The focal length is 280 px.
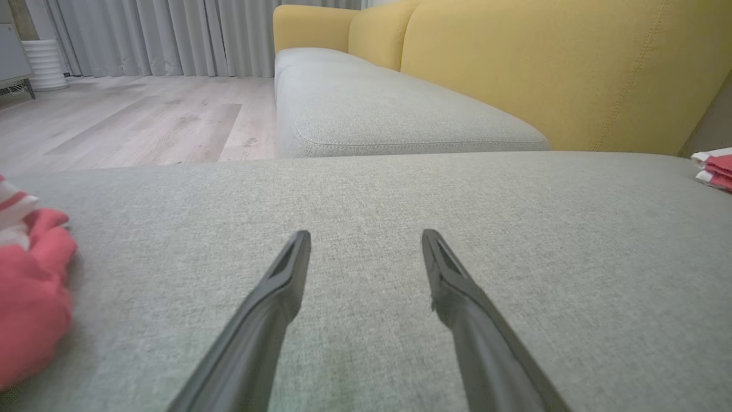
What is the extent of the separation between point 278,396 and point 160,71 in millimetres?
3821

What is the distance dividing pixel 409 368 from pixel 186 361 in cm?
8.2

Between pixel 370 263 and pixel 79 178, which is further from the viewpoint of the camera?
pixel 79 178

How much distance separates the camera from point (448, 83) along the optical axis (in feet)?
3.35

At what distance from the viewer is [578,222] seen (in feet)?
0.63

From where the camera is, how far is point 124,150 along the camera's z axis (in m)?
1.18

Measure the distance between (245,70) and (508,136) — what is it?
3.34m

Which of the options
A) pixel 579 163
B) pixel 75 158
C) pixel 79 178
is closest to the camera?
pixel 79 178

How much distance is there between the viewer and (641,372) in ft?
0.34

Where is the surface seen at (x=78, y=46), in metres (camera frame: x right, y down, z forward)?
(-2.797, -1.675, 2.516)

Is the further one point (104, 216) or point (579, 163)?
point (579, 163)

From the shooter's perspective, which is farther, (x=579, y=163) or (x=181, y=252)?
(x=579, y=163)

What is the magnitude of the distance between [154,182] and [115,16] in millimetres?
3708

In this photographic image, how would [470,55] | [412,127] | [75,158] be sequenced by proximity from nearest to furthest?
[412,127]
[470,55]
[75,158]

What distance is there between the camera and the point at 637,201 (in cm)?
22.8

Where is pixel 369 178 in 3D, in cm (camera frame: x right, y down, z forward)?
(0.3, -3.4, 24.0)

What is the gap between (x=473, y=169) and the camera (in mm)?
273

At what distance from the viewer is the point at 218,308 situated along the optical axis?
0.12 m

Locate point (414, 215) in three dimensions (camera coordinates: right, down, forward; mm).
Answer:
(33, -2, 187)

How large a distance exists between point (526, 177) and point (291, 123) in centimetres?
44.2

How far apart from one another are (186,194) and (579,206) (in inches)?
11.65

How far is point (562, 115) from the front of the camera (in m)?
0.61

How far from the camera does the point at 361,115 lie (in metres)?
0.52
